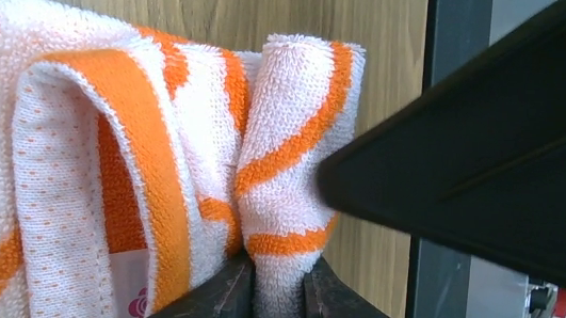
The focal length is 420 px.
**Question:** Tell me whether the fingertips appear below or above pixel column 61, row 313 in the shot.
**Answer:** Above

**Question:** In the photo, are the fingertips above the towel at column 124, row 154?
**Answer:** Nope

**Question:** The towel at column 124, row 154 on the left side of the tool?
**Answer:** Yep

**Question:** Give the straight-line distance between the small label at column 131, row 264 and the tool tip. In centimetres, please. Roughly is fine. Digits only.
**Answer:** 6

